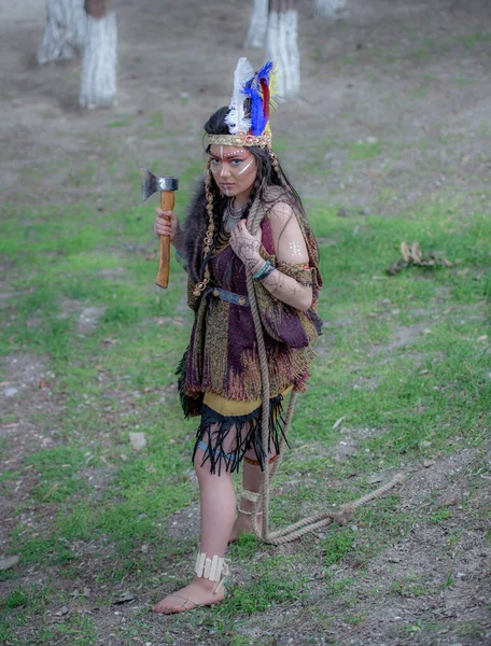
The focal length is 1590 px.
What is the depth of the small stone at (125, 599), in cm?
669.9
